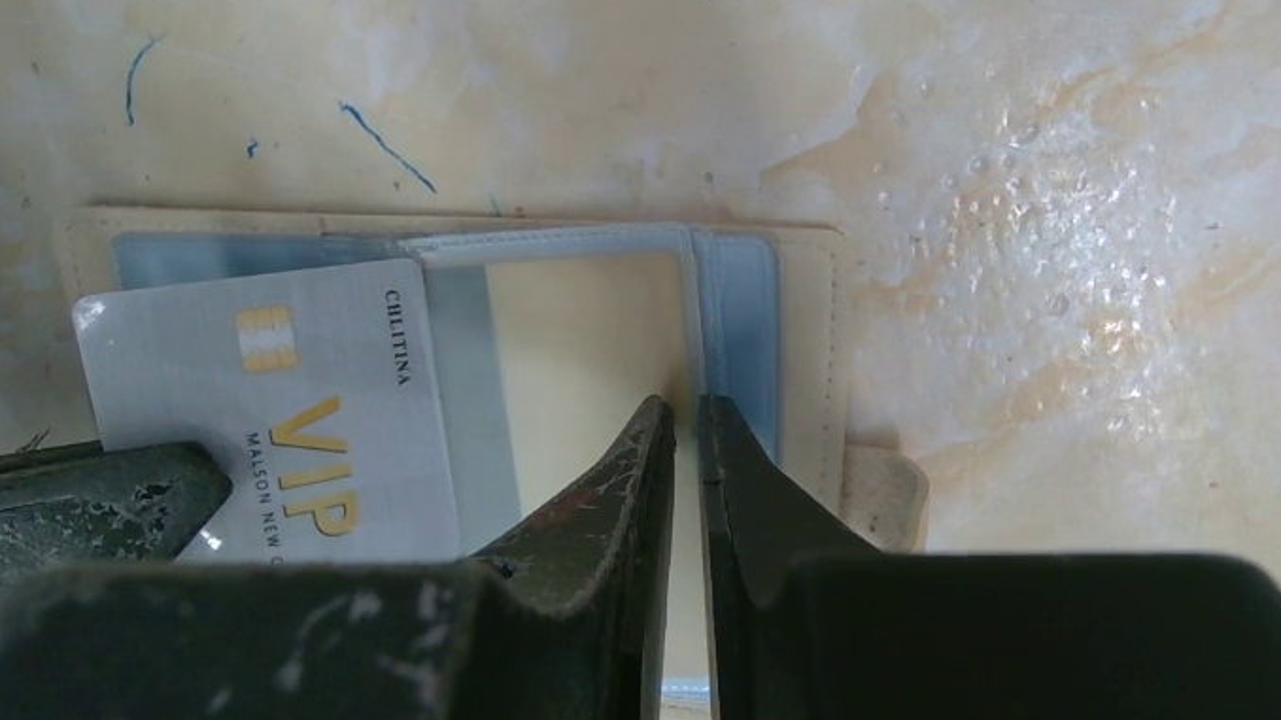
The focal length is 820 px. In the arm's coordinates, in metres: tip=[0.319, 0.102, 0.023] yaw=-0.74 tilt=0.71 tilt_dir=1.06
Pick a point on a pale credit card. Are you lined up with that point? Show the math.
Pale credit card: pixel (267, 367)
Spot straight below the gripper: (694, 402)
Error right in the picture ~ -0.073 m
Error up in the picture ~ 0.009 m
Picture right, in the arm's axes = (cos(yaw), sin(yaw)) = (cos(-0.74), sin(-0.74)) = (0.738, -0.674)
Picture up, in the arm's axes = (-sin(yaw), cos(yaw)) = (0.674, 0.738)
Move = error right * picture right + error up * picture up = -0.073 * (0.738, -0.674) + 0.009 * (0.674, 0.738) = (-0.048, 0.056) m
New position = tip + move = (0.319, 0.102) + (-0.048, 0.056) = (0.271, 0.158) m
Length of the move = sqrt((-0.048)**2 + 0.056**2) = 0.074 m
Lined up (within 0.02 m)? 0.074 >= 0.02, so no
